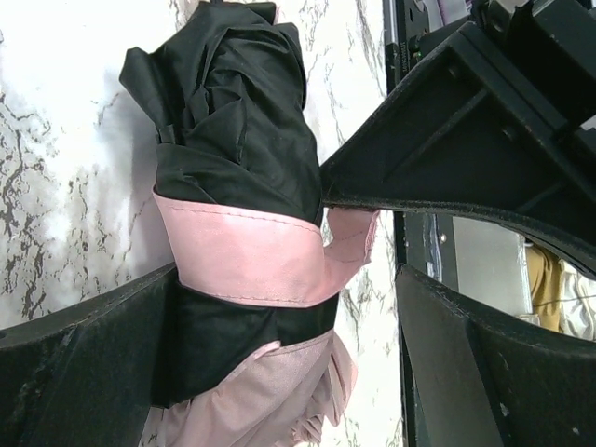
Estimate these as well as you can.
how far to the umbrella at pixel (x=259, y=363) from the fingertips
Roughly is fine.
Looks like 4 centimetres.

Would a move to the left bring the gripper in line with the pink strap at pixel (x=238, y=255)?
Yes

